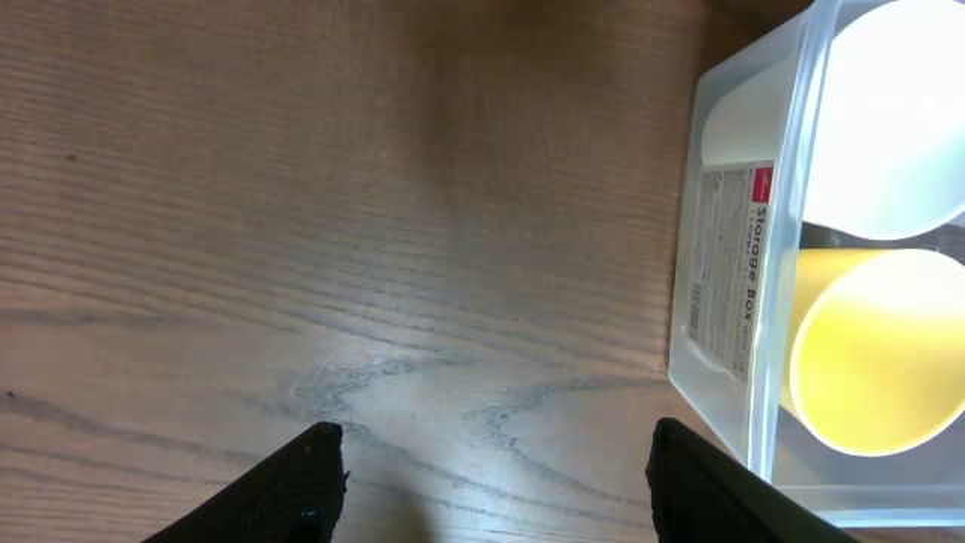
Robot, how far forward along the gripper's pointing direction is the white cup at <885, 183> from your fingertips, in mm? 99mm.
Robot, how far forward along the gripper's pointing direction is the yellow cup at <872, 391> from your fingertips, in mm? 86mm.
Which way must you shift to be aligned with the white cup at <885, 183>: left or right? Right.
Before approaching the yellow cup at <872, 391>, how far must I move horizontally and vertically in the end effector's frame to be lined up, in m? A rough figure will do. Right by 0.16m; down by 0.06m.
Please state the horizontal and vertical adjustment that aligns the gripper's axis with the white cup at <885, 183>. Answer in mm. Right by 143mm; up by 25mm.
